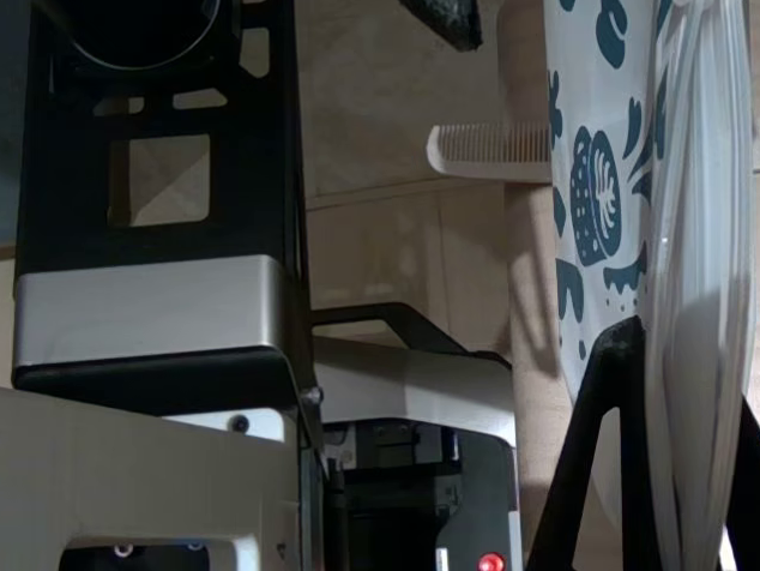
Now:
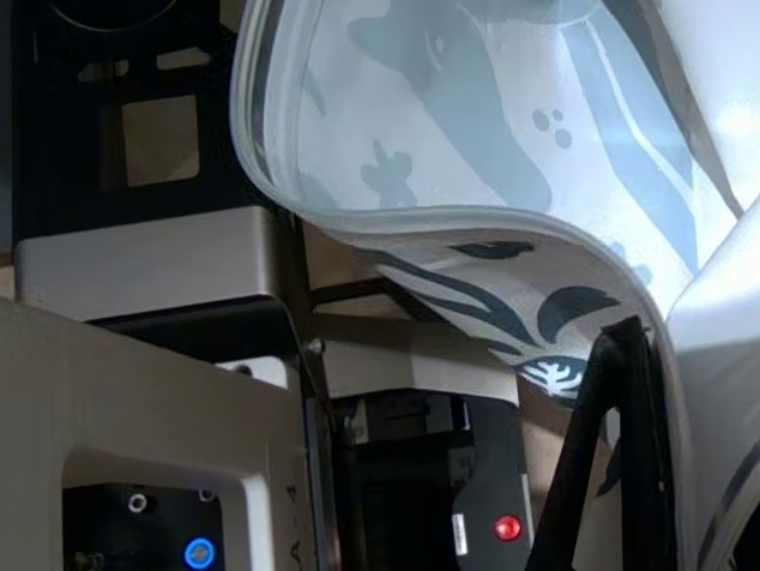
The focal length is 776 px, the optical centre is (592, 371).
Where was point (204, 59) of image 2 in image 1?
[221, 101]
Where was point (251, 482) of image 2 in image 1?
[242, 543]
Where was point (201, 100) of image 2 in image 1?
[215, 141]
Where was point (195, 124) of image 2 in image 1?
[208, 165]
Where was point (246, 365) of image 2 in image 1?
[243, 415]
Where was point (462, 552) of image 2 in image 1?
out of view
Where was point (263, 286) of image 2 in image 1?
[265, 335]
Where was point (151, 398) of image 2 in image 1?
[151, 472]
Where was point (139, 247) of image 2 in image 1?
[143, 289]
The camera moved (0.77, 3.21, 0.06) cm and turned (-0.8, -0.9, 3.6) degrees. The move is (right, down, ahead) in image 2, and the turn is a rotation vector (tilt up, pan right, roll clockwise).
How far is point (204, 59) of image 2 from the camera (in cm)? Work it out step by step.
Same point in image 1: (221, 101)
Lens distortion: small
Corrected for the turn = (221, 101) rotated by (0.8, 0.9, -3.6) degrees = (218, 114)
Shift in y = 114 − 59 = 55 px
Pixels from centre = 114 − 371 = -257 px
Depth = (focal length × move down − pixels from centre × move ahead) ÷ shift = (776 × 3.21 − (-257) × 0.06) ÷ 55 = (2490.96 − (-15.42)) ÷ 55 = 2506.38 ÷ 55 = 45.6 cm
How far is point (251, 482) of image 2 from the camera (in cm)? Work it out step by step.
Same point in image 1: (242, 543)
Lens distortion: small
Corrected for the turn = (242, 543) rotated by (0.8, 0.9, -3.6) degrees = (269, 552)
Shift in y = 552 − 482 = 70 px
Pixels from centre = 552 − 371 = 181 px
Depth = (focal length × move down − pixels from centre × move ahead) ÷ shift = (776 × 3.21 − 181 × 0.06) ÷ 70 = (2490.96 − 10.86) ÷ 70 = 2480.1 ÷ 70 = 35.4 cm
